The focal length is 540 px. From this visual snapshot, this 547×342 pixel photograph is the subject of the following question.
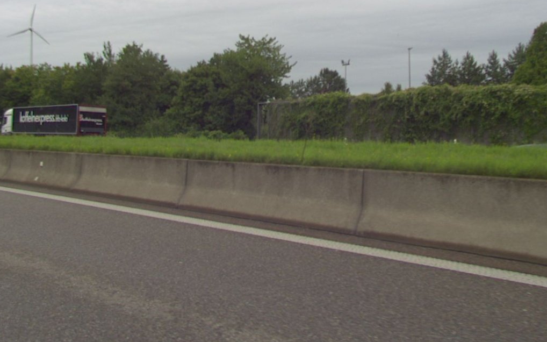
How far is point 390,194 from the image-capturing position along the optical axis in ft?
22.2

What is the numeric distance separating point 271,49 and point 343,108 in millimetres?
16531

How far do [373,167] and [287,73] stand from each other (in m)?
48.8

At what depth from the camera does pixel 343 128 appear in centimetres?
4108

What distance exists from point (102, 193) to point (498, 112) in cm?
2875

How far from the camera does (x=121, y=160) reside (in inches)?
413

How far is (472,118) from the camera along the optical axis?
1356 inches

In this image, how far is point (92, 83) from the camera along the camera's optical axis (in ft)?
224

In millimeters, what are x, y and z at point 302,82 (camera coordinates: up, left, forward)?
(11152, -3747, 68699)

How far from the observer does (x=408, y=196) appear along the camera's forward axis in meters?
6.60

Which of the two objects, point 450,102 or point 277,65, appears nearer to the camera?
point 450,102

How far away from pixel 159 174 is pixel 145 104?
58.8 metres

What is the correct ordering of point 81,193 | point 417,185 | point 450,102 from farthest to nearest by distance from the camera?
point 450,102 > point 81,193 > point 417,185

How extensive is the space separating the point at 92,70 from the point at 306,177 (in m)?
68.5

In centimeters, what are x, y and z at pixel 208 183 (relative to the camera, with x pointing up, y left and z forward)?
(-20, 108, 887)

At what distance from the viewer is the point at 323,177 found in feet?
24.3

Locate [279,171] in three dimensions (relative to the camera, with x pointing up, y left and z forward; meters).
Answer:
(-0.01, -0.08, 7.89)

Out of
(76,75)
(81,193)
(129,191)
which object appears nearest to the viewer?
(129,191)

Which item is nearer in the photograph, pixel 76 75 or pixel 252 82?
pixel 252 82

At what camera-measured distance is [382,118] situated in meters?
38.7

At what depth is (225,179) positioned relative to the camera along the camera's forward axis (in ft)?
28.3

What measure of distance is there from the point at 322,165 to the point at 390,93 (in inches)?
1300
